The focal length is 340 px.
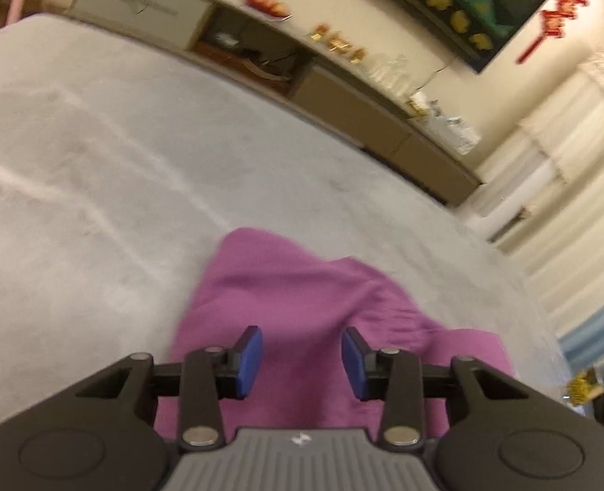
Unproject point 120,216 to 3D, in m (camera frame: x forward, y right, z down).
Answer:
(0.212, -0.126, -0.021)

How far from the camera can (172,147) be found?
291 mm

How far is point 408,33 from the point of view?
151.4 cm

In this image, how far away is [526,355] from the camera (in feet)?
1.577

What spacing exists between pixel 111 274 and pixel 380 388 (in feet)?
0.548

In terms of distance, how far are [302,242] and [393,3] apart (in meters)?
1.733

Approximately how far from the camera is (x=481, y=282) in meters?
0.538

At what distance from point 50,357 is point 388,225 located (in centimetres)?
40.7

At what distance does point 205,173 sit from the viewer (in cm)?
29.5

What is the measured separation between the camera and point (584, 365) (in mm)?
1306

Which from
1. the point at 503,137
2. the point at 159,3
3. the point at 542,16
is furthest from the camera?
the point at 503,137

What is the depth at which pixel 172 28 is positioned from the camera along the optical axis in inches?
45.21

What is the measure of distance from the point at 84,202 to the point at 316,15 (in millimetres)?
1731

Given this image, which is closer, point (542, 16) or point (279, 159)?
point (279, 159)

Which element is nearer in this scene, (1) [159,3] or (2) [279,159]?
(2) [279,159]

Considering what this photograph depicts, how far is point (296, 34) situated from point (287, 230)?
1380 millimetres

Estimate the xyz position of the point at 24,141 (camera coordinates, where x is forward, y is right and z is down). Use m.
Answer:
(0.192, -0.219, -0.085)

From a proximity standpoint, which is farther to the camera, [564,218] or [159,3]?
[564,218]

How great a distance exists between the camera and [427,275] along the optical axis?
42.0 centimetres

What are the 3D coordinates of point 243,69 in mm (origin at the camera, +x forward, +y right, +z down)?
(1353, -259, -785)

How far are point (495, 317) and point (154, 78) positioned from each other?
2.000 feet

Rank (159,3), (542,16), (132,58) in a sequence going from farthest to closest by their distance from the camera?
(542,16)
(159,3)
(132,58)

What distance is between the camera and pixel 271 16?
1.324 metres
